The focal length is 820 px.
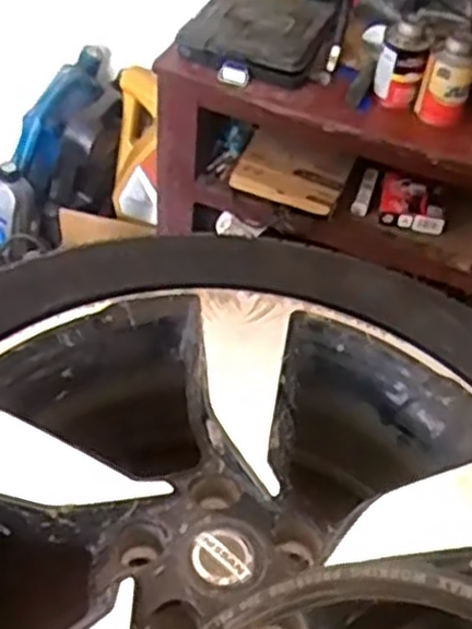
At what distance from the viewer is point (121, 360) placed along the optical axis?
0.69m

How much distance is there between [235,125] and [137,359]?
0.73 m

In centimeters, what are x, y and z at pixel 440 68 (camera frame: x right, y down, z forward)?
(26.6, -31.8, 110.7)

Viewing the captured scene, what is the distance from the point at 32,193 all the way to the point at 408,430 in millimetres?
1193

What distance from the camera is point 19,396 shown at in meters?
0.64

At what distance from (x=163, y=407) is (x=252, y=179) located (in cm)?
59.4

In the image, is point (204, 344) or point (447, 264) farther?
point (447, 264)

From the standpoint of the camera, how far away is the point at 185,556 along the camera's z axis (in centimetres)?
53.7

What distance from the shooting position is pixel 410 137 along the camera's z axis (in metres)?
1.15

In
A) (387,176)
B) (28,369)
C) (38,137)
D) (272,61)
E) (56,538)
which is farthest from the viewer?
(38,137)

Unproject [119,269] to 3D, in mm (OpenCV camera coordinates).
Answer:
(-100, -38, 709)

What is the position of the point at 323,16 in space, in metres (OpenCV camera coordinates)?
(0.126, -0.425, 1.228)

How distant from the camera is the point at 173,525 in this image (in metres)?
0.55

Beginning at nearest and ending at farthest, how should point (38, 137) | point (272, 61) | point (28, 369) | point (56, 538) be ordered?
point (56, 538) → point (28, 369) → point (272, 61) → point (38, 137)

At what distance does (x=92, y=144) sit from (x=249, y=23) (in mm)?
504

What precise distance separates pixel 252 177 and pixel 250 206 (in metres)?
0.04

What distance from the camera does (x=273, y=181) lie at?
1.25 metres

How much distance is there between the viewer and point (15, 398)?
2.083 ft

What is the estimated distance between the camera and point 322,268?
726mm

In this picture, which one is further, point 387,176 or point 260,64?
point 387,176

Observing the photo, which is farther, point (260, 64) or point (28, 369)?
point (260, 64)

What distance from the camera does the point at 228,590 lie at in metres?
0.52

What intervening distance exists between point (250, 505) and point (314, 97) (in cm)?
76.8
